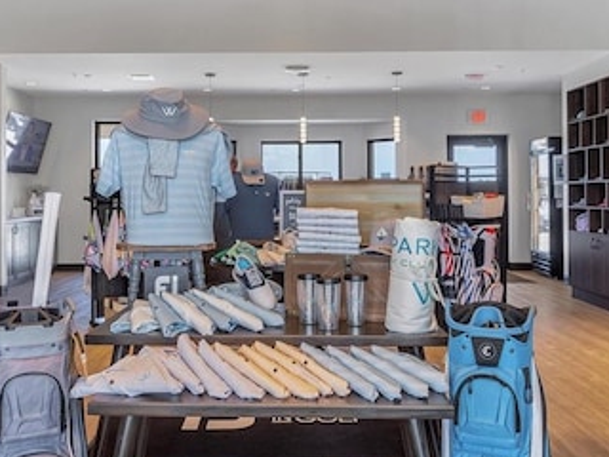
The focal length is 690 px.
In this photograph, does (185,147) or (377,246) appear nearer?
(377,246)

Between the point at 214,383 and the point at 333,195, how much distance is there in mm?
1116

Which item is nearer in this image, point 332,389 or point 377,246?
point 332,389

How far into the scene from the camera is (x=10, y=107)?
10.4 metres

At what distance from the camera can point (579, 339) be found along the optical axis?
6132 mm

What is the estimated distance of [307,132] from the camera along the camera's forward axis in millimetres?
12653

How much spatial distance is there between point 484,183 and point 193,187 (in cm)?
828

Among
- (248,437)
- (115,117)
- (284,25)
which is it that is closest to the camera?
(248,437)

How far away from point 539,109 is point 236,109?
5.08 metres

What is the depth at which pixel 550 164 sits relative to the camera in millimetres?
10775

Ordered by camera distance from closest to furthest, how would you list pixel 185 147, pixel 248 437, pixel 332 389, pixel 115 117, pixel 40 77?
pixel 332 389, pixel 248 437, pixel 185 147, pixel 40 77, pixel 115 117

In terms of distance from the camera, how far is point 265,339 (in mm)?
2308

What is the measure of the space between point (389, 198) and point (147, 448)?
4.44ft

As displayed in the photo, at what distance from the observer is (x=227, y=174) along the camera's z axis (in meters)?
3.41

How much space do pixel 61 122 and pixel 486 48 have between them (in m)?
7.29

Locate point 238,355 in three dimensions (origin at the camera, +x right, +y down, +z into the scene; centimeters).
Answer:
(-21, 40, 225)

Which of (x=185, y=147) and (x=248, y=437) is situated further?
(x=185, y=147)

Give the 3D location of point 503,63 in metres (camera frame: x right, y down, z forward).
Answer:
(2.44, -2.03, 8.49)

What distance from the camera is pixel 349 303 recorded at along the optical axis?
7.98 feet

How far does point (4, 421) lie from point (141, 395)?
0.42 metres

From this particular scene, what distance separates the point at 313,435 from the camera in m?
2.64

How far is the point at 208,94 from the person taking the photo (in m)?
11.2

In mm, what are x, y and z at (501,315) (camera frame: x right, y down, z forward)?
(601, 262, 2155)
